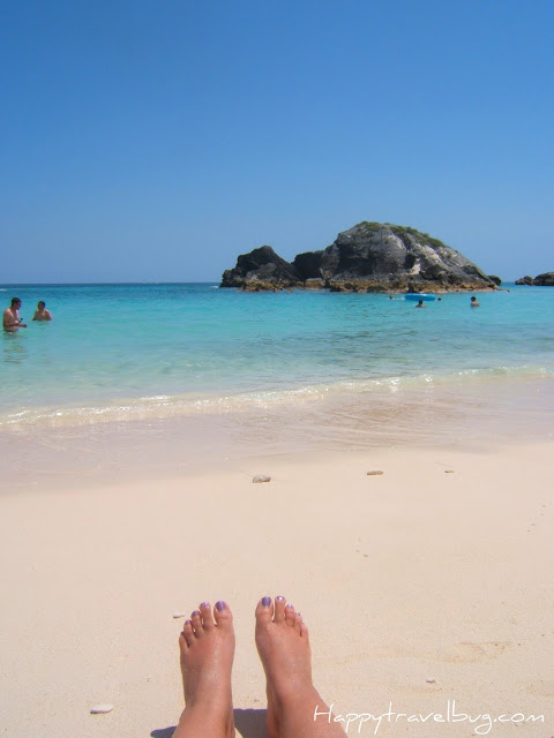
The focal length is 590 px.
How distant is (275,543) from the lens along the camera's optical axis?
10.2 ft

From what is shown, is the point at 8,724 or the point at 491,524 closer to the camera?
the point at 8,724

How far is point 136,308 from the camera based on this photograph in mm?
31609

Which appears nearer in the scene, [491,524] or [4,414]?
[491,524]

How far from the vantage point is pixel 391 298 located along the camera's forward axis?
135 feet

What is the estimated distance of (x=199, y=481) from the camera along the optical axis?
4188 mm

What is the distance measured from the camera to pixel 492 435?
220 inches

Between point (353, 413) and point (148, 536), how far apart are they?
3.80 metres

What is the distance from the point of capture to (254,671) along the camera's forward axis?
2193 millimetres

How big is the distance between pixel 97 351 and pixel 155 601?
1003 cm

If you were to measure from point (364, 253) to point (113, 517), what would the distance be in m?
59.1

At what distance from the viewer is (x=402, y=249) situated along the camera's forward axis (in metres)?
59.6

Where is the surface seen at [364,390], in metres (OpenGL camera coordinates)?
(1.19, -0.29, -8.09)

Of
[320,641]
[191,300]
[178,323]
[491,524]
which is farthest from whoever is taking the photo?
[191,300]

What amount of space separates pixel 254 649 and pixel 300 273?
65531 millimetres

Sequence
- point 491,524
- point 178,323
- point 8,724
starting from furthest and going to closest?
point 178,323 > point 491,524 > point 8,724

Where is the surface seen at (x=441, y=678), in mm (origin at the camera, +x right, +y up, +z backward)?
(570, -1074, -2059)

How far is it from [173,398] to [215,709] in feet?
18.4

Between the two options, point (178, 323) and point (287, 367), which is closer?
point (287, 367)

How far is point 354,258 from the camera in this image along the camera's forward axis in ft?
201

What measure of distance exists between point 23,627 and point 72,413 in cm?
431

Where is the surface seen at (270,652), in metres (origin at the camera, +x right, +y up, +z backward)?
(-0.02, -1.02, -2.14)

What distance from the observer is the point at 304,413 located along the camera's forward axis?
6672 millimetres
